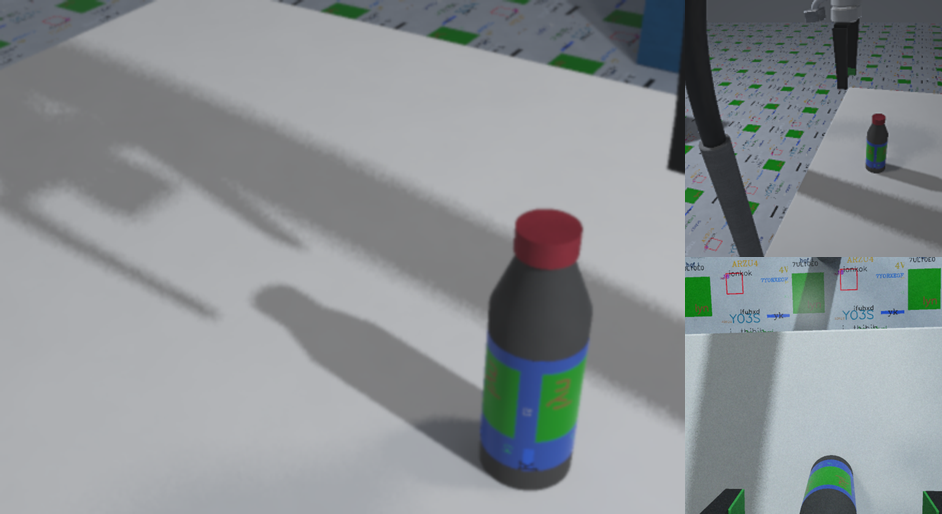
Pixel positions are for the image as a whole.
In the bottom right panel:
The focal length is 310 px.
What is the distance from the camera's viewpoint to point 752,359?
34.8 cm

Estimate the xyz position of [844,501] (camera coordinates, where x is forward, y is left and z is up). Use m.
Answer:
(0.249, -0.024, -0.092)

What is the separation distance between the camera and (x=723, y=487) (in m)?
0.366

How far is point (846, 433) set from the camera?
34.7cm

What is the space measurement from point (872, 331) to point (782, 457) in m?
0.171

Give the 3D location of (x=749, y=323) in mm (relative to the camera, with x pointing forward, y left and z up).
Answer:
(1017, 205, 199)

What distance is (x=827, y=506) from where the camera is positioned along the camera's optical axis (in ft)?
0.791

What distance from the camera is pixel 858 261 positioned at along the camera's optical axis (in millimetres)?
967

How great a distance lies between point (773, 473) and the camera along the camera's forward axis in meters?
0.359

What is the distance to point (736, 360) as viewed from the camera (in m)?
0.349

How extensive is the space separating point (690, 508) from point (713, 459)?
6.5 cm

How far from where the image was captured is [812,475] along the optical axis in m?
0.313

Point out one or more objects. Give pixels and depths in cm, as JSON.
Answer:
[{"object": "bottle", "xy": [829, 489], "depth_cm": 26.3}]

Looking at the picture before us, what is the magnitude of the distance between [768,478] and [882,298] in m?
0.766
